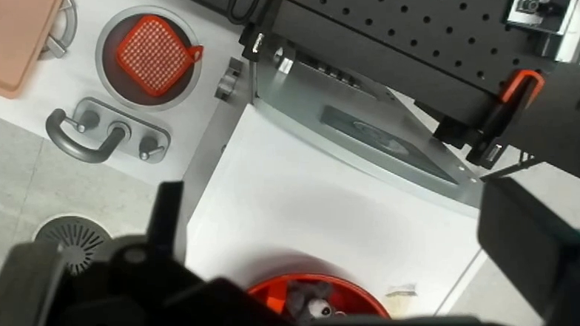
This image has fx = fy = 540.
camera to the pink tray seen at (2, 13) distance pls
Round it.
approximately 30 in

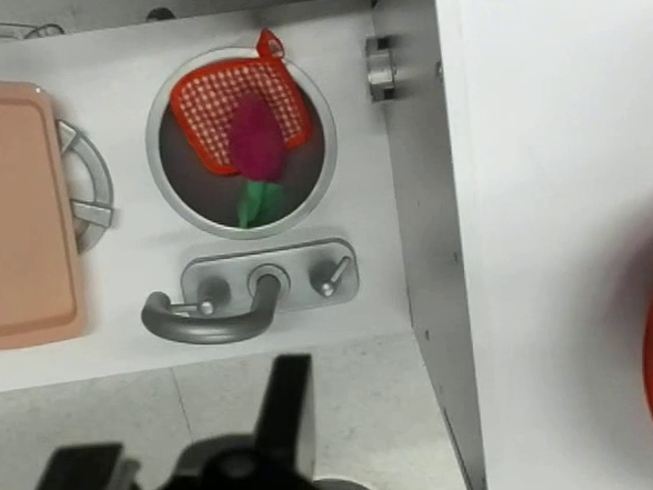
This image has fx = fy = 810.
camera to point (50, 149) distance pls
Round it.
approximately 28 in

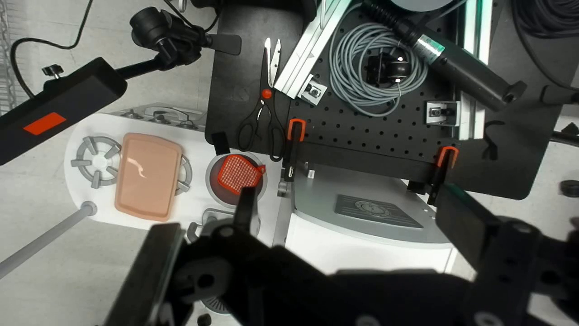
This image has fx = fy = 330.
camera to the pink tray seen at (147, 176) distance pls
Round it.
approximately 34 in

